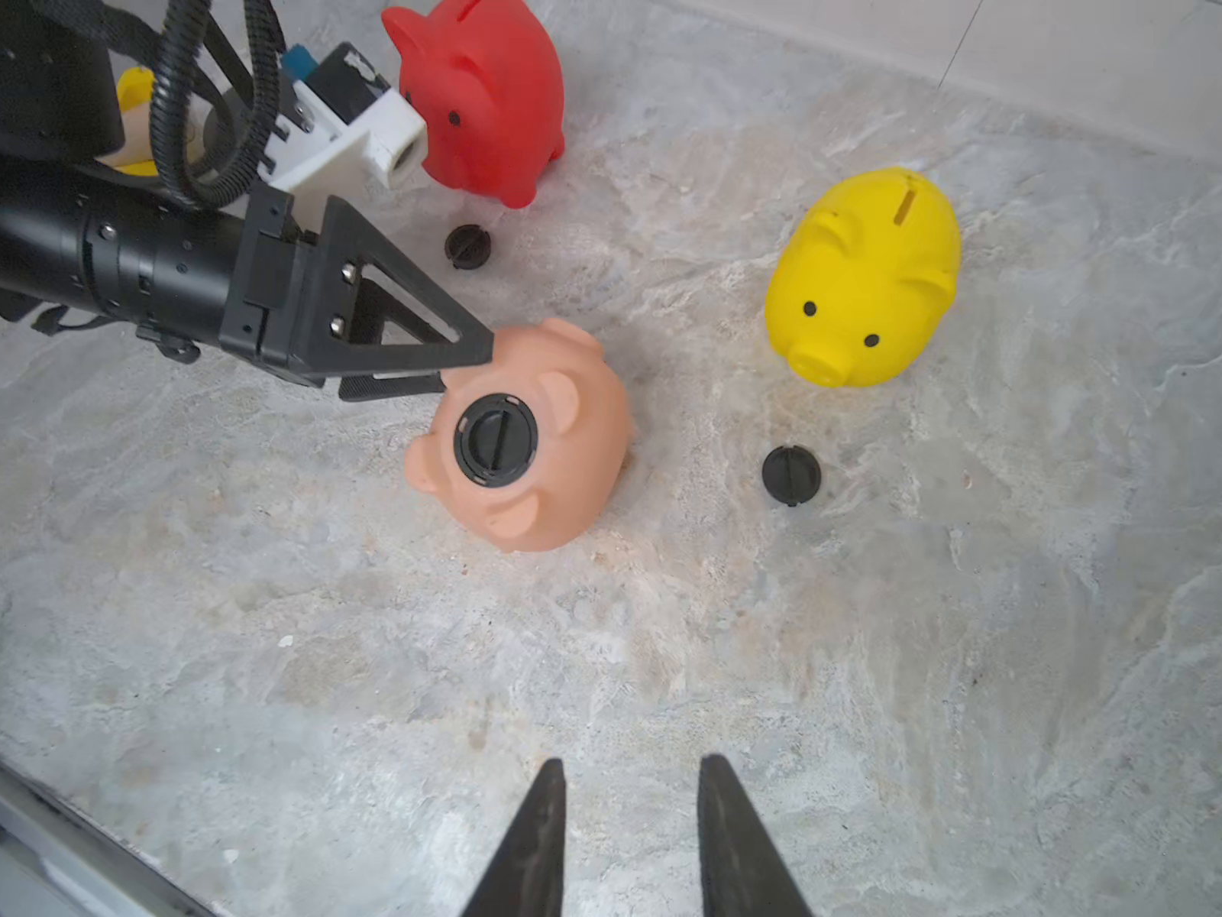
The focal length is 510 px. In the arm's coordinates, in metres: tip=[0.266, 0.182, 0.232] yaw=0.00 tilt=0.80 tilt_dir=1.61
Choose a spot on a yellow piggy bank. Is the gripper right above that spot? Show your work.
Yellow piggy bank: pixel (867, 277)
Going straight down, the gripper lands at: (651, 711)
Gap right in the image ≈ 0.115 m
Gap up in the image ≈ 0.201 m
Image right, in the arm's axes = (cos(yaw), sin(yaw)) = (cos(0.00), sin(0.00)) = (1.000, 0.000)
Image up, in the arm's axes = (-sin(yaw), cos(yaw)) = (0.000, 1.000)
Move = gap right · image right + gap up · image up = 0.115 · (1.000, 0.000) + 0.201 · (0.000, 1.000) = (0.115, 0.201) m
Target = tip + move = (0.266, 0.182) + (0.115, 0.201) = (0.381, 0.383) m
Distance to move = √(0.115² + 0.201²) = 0.232 m
Lined up (within 0.02 m)? 0.232 ≥ 0.02, so no
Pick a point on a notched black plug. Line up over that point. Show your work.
Notched black plug: pixel (496, 441)
Going straight down, the gripper lands at: (651, 711)
Gap right in the image ≈ -0.074 m
Gap up in the image ≈ 0.119 m
Image right, in the arm's axes = (cos(yaw), sin(yaw)) = (cos(0.00), sin(0.00)) = (1.000, 0.000)
Image up, in the arm's axes = (-sin(yaw), cos(yaw)) = (0.000, 1.000)
Move = gap right · image right + gap up · image up = -0.074 · (1.000, 0.000) + 0.119 · (0.000, 1.000) = (-0.074, 0.119) m
Target = tip + move = (0.266, 0.182) + (-0.074, 0.119) = (0.192, 0.301) m
Distance to move = √((-0.074)² + 0.119²) = 0.140 m
Lined up before moving (within 0.02 m)? 0.140 ≥ 0.02, so no
